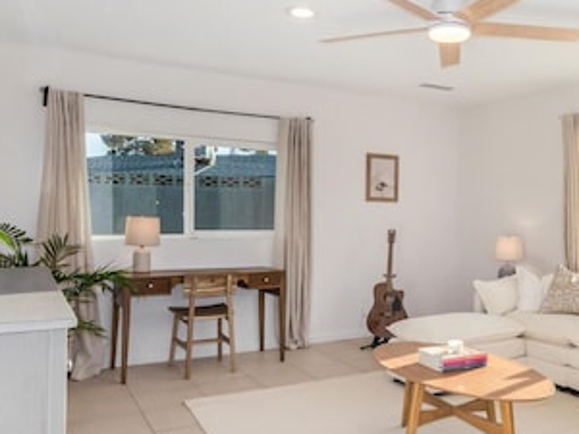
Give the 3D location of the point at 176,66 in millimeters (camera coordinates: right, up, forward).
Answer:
(-931, 1309, 5375)

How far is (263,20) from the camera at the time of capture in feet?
12.7

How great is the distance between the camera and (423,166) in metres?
6.44

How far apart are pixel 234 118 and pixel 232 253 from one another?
4.09 ft

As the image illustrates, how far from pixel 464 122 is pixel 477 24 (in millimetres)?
3761

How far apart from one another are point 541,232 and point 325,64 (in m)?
2.62

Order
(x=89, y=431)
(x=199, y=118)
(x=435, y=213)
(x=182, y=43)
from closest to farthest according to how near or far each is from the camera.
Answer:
1. (x=89, y=431)
2. (x=182, y=43)
3. (x=199, y=118)
4. (x=435, y=213)

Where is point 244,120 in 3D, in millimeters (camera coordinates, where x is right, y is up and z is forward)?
(-381, 899, 5642)

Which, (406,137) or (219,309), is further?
(406,137)

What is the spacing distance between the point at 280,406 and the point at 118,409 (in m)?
1.04

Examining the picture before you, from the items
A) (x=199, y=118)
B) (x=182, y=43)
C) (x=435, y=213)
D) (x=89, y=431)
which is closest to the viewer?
(x=89, y=431)

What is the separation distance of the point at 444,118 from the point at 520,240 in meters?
1.77

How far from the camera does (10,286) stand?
2.42m

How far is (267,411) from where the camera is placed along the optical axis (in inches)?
158

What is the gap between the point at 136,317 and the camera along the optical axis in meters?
5.32

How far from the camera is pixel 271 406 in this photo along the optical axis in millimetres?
4114

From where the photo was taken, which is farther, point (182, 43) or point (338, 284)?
point (338, 284)

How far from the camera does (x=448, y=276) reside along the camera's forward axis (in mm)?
6594

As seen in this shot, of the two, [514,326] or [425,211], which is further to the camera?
[425,211]

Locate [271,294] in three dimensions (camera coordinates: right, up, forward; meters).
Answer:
(-0.13, -0.72, 5.64)

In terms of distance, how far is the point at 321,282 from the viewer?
5957 millimetres

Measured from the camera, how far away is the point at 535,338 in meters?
4.31

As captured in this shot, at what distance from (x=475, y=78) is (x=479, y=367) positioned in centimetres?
289
